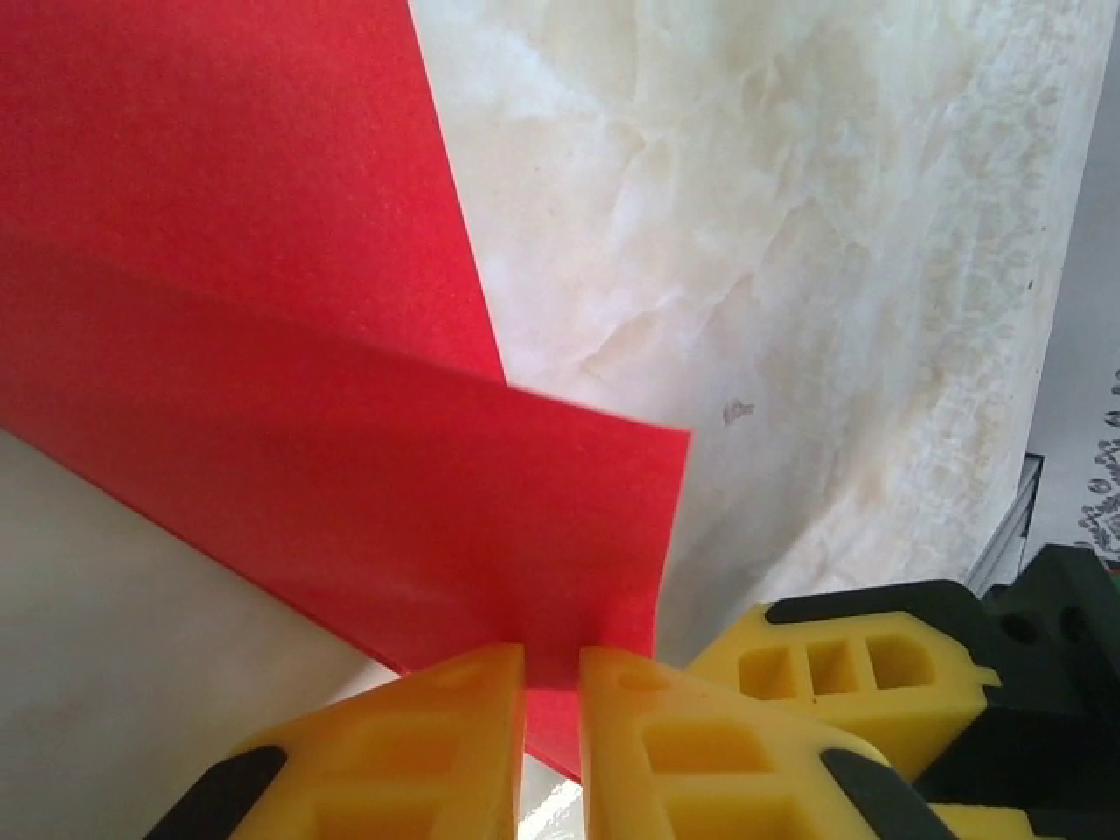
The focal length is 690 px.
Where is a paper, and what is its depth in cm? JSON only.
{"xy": [352, 440], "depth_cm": 7.1}
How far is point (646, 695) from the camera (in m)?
0.075
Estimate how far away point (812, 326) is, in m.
0.181
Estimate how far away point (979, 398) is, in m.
0.350
